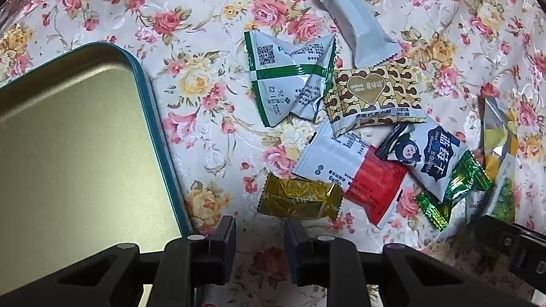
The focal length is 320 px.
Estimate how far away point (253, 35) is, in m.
0.198
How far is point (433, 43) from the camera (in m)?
0.226
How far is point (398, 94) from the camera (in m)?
0.199
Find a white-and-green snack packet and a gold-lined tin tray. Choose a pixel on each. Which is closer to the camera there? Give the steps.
White-and-green snack packet: at (291, 76), depth ~ 19.2 cm
Gold-lined tin tray: at (57, 169), depth ~ 21.3 cm
Comparison: 19.2 < 21.3
Closer: white-and-green snack packet
